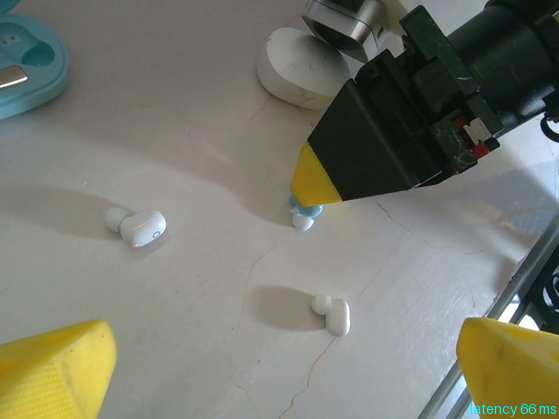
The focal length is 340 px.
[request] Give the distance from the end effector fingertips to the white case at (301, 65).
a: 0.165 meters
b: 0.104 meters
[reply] a
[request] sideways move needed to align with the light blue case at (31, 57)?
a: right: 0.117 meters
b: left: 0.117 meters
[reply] b
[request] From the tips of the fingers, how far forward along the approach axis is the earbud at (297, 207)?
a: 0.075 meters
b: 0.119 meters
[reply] b
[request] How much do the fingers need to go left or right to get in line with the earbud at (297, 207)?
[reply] Right: 0.008 meters.
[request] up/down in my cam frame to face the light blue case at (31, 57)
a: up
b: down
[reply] a
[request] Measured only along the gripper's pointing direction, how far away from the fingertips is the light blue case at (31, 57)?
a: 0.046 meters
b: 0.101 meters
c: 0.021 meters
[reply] b
